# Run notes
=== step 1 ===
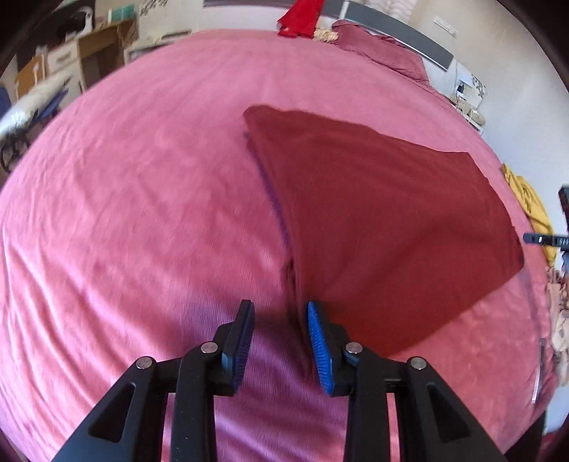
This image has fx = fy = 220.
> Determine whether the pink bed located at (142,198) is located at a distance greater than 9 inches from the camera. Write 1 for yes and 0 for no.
0
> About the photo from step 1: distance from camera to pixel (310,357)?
I'd say 4.5 inches.
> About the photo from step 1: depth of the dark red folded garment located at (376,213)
It's roughly 6.5 inches from the lens.
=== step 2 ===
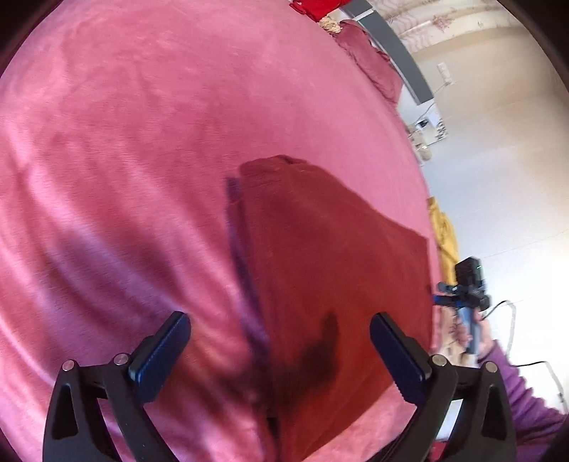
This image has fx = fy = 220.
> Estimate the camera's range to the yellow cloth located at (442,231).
27.8 inches.
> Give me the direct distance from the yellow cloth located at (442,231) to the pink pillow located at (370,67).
About 41.7 inches apart.
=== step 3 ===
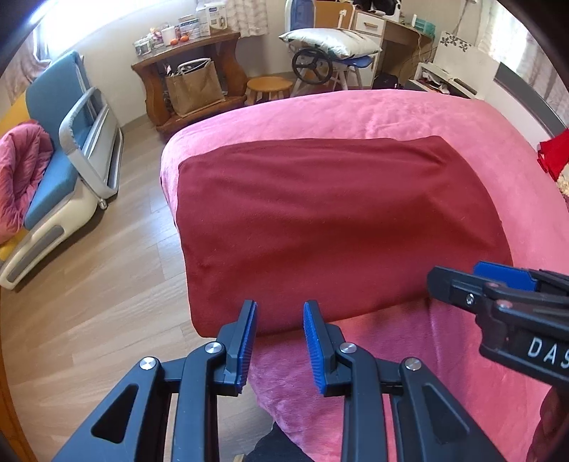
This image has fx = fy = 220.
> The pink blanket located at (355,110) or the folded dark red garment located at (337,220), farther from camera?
That would be the pink blanket.
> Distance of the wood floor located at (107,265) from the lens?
Approximately 28.9 inches.
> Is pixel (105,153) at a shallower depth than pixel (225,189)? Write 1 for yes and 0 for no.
0
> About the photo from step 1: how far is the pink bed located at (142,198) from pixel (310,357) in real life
approx 6.4 inches
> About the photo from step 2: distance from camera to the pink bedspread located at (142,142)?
About 3.7 inches from the camera.
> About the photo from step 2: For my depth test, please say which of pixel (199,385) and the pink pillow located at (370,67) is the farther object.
The pink pillow located at (370,67) is further away.
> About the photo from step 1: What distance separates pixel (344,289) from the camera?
Around 5.3 inches.
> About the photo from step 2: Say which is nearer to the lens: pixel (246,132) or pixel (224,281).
Pixel (224,281) is closest.
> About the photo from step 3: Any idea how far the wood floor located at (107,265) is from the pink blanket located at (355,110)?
41.0 inches or so.
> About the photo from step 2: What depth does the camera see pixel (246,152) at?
Its depth is about 5.6 inches.
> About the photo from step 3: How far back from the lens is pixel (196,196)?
Pixel (196,196) sits about 8.9 inches away.
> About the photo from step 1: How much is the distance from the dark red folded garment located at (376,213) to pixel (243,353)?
Close to 5.6 inches.
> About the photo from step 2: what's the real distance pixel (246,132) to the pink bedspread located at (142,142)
Roughly 3.1 inches.
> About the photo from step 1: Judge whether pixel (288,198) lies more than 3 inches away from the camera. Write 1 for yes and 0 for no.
1
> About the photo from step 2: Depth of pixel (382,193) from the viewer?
Looks like 12.4 inches.
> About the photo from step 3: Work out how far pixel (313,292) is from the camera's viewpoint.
Somewhere near 7.3 inches.
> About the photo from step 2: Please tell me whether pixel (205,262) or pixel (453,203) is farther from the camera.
Pixel (453,203) is further.
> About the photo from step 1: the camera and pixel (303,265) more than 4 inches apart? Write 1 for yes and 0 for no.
1
